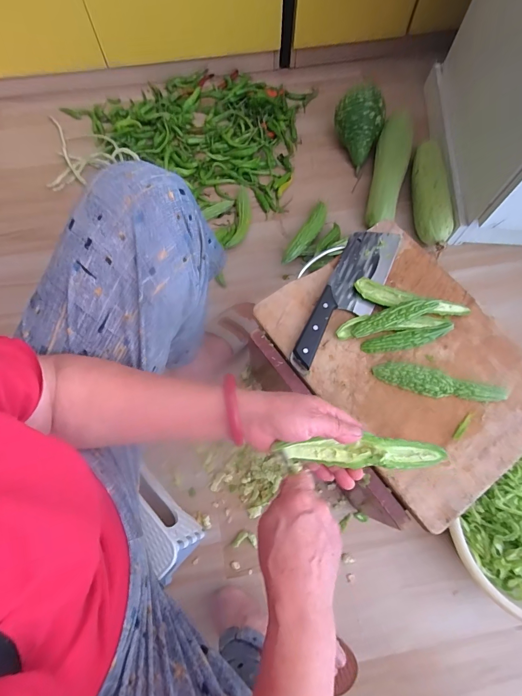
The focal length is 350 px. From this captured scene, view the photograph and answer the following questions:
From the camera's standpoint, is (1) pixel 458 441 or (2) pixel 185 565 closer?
(1) pixel 458 441

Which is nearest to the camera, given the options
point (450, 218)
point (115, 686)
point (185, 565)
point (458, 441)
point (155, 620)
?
point (115, 686)

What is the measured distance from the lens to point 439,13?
0.956 meters

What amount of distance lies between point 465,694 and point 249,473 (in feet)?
1.624

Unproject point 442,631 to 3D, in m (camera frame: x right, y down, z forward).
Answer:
(0.312, 0.489, 0.601)

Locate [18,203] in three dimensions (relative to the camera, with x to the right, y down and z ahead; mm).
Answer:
(-612, -364, 881)

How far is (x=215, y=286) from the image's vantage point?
0.837 meters

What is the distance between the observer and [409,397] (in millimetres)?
493

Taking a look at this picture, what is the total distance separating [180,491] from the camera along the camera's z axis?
2.202ft

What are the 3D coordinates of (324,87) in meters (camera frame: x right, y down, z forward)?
(0.184, -0.750, 1.006)

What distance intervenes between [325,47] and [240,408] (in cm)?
116.1

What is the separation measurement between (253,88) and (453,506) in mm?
1080

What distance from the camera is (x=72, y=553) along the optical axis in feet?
0.747

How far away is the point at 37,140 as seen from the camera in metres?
0.932

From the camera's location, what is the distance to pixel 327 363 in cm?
51.5

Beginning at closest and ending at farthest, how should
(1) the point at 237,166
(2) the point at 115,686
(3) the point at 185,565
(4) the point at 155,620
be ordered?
(2) the point at 115,686
(4) the point at 155,620
(3) the point at 185,565
(1) the point at 237,166

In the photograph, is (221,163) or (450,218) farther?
(221,163)

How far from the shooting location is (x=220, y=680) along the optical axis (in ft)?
1.069

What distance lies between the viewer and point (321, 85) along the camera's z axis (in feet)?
3.313

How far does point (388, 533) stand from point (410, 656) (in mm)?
188

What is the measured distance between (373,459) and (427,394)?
6.95 inches

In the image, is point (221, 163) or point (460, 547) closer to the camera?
point (460, 547)

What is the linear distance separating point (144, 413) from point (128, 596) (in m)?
0.162
